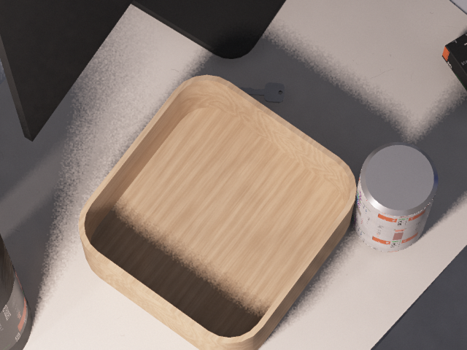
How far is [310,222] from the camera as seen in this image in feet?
5.826

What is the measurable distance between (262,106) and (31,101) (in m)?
0.241

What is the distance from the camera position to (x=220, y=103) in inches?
70.45

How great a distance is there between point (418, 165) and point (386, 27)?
0.699ft

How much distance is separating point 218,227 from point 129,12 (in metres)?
0.226

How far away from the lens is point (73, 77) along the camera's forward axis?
1651mm

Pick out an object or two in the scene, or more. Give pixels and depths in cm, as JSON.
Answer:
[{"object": "can", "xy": [394, 196], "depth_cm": 165.9}]

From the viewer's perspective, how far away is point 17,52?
147.5cm

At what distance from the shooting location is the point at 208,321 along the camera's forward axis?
5.734 ft

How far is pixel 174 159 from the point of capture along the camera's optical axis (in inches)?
70.60

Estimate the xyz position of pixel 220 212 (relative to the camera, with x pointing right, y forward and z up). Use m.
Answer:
(-0.012, 1.778, -0.034)

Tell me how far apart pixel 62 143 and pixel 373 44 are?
0.302 m

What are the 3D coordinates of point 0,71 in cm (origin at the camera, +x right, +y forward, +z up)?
(-21.5, 182.3, 9.5)

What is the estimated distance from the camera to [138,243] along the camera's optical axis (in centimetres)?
176.9

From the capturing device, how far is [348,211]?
5.589 ft
